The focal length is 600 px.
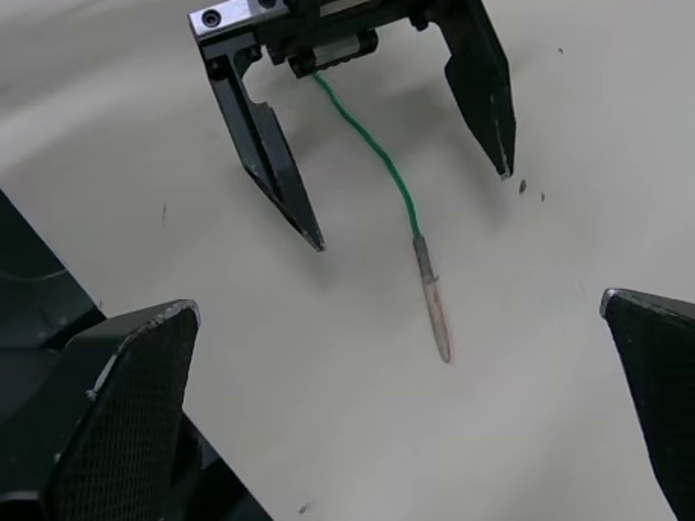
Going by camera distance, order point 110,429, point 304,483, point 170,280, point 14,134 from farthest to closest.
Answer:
point 14,134
point 170,280
point 304,483
point 110,429

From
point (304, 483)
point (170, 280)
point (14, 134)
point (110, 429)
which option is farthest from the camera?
point (14, 134)

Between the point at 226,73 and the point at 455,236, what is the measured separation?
4.33 inches

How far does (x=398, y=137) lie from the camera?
0.28 meters

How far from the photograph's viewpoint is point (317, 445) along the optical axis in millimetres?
201

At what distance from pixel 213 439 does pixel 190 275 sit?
6.9 centimetres

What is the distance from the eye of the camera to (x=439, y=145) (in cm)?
27.2

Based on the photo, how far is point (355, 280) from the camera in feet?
0.77

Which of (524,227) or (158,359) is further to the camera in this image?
(524,227)

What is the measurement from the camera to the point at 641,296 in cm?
9.6

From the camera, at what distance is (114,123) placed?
11.45 inches

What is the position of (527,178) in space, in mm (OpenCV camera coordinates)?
(79, -36, 261)

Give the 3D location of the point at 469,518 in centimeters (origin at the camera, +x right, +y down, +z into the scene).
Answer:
(3.9, 8.2, 18.6)

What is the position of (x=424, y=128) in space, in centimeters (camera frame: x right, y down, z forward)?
(3.6, -6.2, 27.8)

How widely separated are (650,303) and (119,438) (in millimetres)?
78

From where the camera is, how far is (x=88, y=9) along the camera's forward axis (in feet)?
1.13

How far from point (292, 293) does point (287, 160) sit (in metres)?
0.05

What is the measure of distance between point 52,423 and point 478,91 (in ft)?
0.66

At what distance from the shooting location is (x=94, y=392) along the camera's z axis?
65 millimetres

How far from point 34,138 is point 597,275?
266 mm

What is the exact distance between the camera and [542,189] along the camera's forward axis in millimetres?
258

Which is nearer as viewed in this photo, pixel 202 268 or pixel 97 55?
pixel 202 268

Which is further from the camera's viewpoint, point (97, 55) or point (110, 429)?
point (97, 55)
